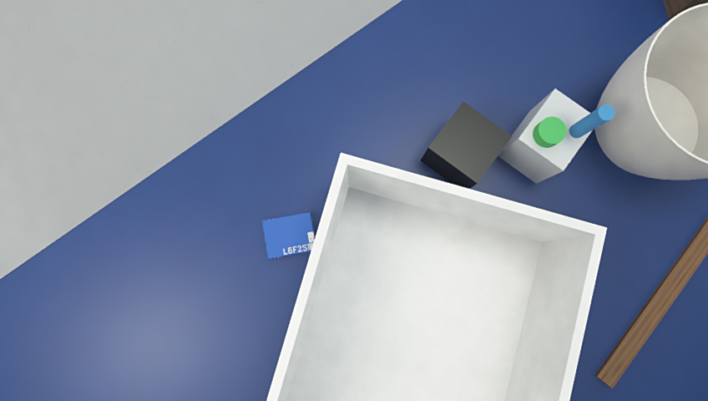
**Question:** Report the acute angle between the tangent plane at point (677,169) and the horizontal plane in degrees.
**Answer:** 87°

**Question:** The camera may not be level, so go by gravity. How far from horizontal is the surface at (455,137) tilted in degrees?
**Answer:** 0°

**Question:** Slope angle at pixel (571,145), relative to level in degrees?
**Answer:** 0°

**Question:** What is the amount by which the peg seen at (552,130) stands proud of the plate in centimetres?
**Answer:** 1.6 cm

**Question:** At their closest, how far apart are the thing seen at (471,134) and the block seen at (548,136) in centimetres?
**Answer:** 0.5 cm

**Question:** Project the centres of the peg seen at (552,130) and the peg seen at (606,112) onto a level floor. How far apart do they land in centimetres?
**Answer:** 3.1 cm

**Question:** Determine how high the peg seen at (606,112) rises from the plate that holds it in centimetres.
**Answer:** 6.0 cm

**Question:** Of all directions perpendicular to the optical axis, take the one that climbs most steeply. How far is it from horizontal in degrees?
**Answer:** 8°

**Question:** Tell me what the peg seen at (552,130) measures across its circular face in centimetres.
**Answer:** 2.8 cm

